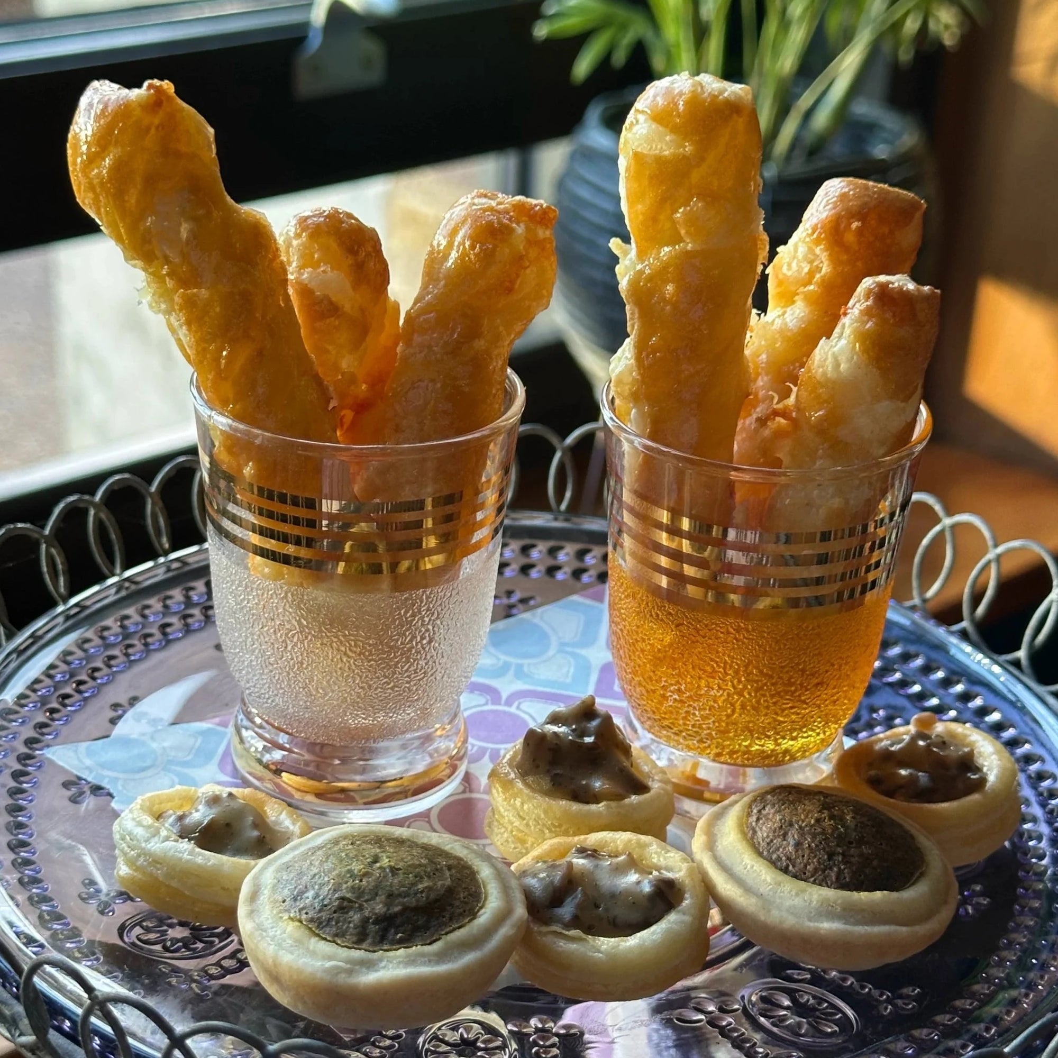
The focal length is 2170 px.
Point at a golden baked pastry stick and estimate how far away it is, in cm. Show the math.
Position in the image: (686, 261)
Edges: (680, 448), (696, 77)
Size in pixels = sqrt((696 - 680)**2 + (448 - 77)**2) = 371 px
Physical size ~ 7.8 cm
Distance from the camera = focal length * physical size / size in pixels = 2170 * 7.8 / 371 = 45.6 cm
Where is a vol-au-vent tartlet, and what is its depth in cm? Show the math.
Position in the image: (379, 926)
Edges: (239, 930), (525, 919)
Size in pixels = sqrt((525 - 239)**2 + (930 - 919)**2) = 286 px
Physical size ~ 5.5 cm
Distance from the camera = focal length * physical size / size in pixels = 2170 * 5.5 / 286 = 41.7 cm
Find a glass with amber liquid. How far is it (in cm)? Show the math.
Position in the image: (746, 605)
Edges: (720, 795), (768, 468)
Size in pixels = sqrt((768 - 720)**2 + (795 - 468)**2) = 331 px
Physical size ~ 7.2 cm
Distance from the camera = focal length * physical size / size in pixels = 2170 * 7.2 / 331 = 47.2 cm
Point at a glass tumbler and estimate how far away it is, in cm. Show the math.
Position in the image: (354, 606)
Edges: (345, 819), (357, 447)
Size in pixels = sqrt((357 - 345)**2 + (819 - 447)**2) = 372 px
Physical size ~ 8.1 cm
Distance from the camera = focal length * physical size / size in pixels = 2170 * 8.1 / 372 = 47.2 cm
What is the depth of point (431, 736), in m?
0.501
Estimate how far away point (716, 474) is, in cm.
46.1
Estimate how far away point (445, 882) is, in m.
0.425
